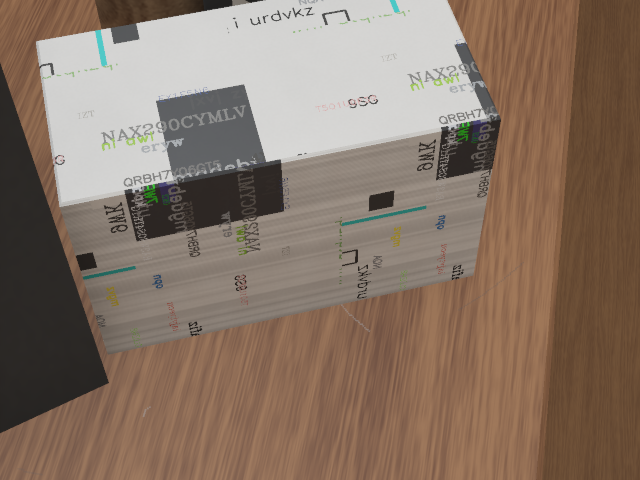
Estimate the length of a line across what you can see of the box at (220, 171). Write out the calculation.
True size ~ 12.4 cm
Endpoints: (59, 200), (500, 121)
Size in the image = sqrt((500 - 59)**2 + (200 - 121)**2) = 448 px
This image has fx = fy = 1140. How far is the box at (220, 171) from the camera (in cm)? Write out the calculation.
Distance = focal length * true size / size in the image = 1140 * 12.4 / 448 = 31.6 cm
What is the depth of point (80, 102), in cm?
32.5
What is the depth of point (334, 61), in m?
0.333
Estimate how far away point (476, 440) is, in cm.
35.1
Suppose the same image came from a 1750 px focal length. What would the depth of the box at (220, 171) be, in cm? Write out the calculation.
Distance = focal length * true size / size in the image = 1750 * 12.4 / 448 = 48.4 cm
